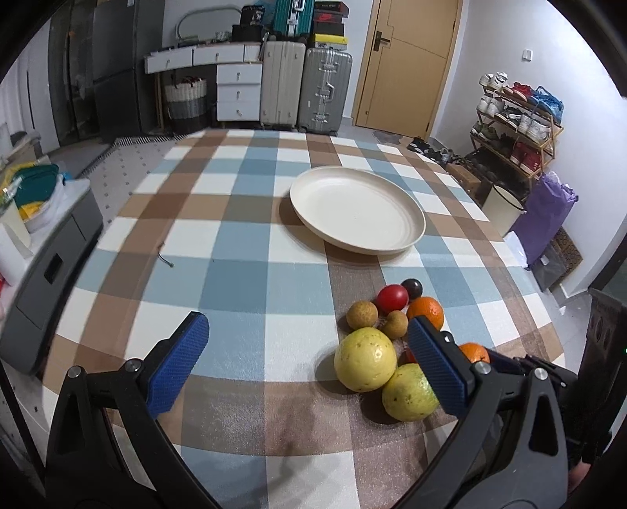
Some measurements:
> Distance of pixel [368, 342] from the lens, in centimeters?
16.0 centimeters
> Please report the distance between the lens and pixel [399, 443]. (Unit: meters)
0.136 meters
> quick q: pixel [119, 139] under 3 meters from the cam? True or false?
true
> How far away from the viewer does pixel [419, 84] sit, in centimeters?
185.1 centimeters
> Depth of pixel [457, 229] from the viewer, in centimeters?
36.8 centimeters
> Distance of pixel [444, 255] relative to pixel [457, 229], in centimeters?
9.7 centimeters
